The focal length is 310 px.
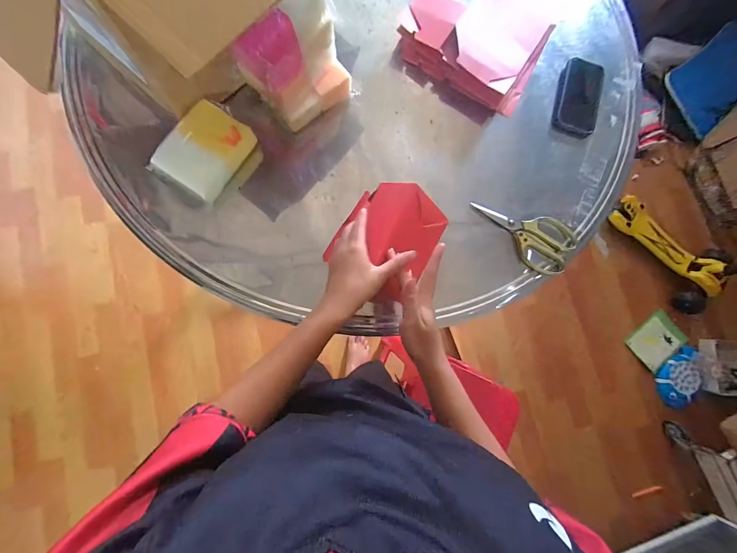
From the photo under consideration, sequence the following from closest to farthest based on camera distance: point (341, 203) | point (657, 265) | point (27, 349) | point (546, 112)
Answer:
1. point (341, 203)
2. point (546, 112)
3. point (27, 349)
4. point (657, 265)

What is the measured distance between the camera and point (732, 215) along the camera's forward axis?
1.466 meters

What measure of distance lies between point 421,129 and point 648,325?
150.2 cm

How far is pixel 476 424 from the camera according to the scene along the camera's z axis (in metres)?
0.371

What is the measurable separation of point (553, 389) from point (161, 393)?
1.753 metres

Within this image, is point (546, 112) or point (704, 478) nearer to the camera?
point (546, 112)

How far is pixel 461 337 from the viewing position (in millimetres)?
1307

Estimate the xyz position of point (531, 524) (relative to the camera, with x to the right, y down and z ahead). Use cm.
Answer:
(9.8, 15.0, 19.0)

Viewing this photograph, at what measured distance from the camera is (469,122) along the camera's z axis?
622 millimetres

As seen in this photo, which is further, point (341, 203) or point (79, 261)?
point (79, 261)

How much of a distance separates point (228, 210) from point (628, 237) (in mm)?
1674

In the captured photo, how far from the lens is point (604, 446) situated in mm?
1348

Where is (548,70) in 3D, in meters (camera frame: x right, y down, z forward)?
(0.371, -0.425, 0.651)

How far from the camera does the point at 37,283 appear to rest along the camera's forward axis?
47.99 inches

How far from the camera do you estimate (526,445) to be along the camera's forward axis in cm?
130.7

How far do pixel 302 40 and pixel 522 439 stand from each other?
1.525 metres

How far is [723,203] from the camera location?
1.506m

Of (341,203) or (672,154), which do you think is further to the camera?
(672,154)

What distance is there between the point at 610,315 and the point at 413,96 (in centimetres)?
150.2

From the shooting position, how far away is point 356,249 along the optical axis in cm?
38.6

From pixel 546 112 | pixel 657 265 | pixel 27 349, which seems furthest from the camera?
pixel 657 265

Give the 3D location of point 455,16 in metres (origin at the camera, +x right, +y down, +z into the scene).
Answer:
(0.165, -0.497, 0.601)

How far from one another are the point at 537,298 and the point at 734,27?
177.1cm
